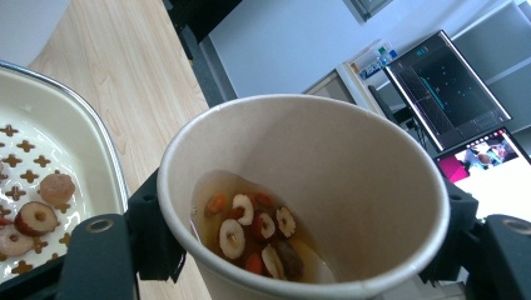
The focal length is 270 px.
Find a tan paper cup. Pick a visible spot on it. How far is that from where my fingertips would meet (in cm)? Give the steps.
Where the fingertips would meet: at (286, 165), depth ~ 11.2 cm
Tan paper cup: at (351, 173), depth ~ 10.5 cm
Forward = object depth - fingertip depth = 10.5 - 11.2 = -0.7 cm
Right of the fingertips ~ 2.4 cm
Down from the fingertips ~ 0.2 cm
Straight-line distance = sqrt(forward**2 + right**2 + down**2) = sqrt((-0.7)**2 + 2.4**2 + 0.2**2) = 2.5 cm
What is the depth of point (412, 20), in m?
1.246
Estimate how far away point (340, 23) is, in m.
1.343
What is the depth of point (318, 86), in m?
1.433
